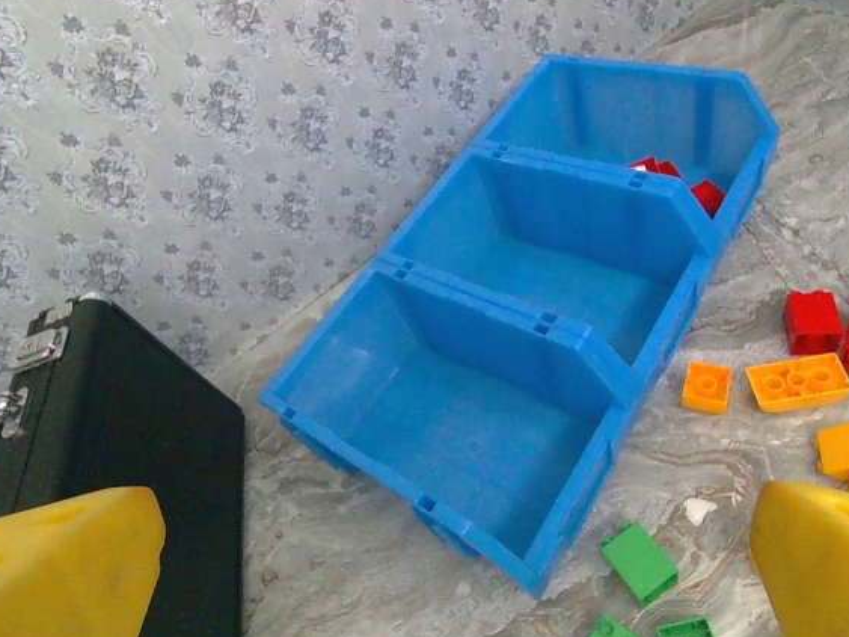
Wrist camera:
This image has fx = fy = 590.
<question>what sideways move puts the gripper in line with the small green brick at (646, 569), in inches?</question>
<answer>5.0 in right</answer>
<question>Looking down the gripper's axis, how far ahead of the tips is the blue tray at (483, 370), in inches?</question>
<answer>15.2 in</answer>
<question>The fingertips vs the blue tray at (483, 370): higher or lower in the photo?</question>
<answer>lower</answer>
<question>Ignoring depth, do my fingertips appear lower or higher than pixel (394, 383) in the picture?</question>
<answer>lower</answer>
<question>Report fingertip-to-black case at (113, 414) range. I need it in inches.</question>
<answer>15.3 in</answer>
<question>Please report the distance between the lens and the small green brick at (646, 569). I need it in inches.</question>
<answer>14.9 in</answer>
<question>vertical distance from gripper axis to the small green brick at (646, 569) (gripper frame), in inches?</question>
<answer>9.9 in down</answer>
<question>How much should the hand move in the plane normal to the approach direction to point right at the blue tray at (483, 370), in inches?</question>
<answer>1.1 in right and 8.7 in down</answer>
